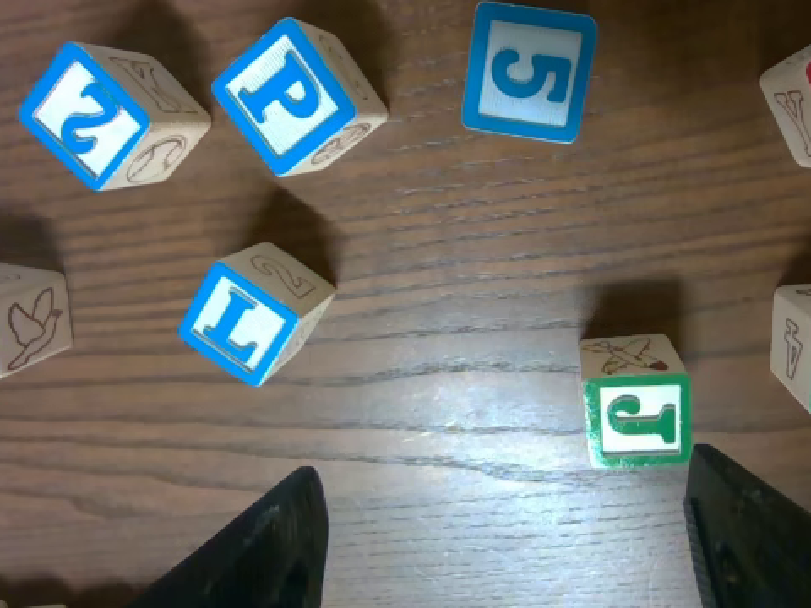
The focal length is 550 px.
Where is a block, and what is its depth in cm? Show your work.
Position in the image: (534, 43)
Edge pixels: (468, 63), (587, 81)
Apparent size = √((587 − 468)² + (81 − 63)²) = 120 px
Real size ≈ 3.0 cm
Distance from the camera = focal length × real size ÷ apparent size = 550 × 3.0 ÷ 120 = 13.8 cm
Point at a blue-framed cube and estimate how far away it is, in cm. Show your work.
Position in the image: (110, 112)
Edge pixels: (63, 163), (161, 65)
Apparent size = √((161 − 63)² + (163 − 65)²) = 139 px
Real size ≈ 4.1 cm
Distance from the camera = focal length × real size ÷ apparent size = 550 × 4.1 ÷ 139 = 16.2 cm
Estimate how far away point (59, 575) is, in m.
0.245
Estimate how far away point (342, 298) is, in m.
0.190
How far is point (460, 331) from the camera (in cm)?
19.0
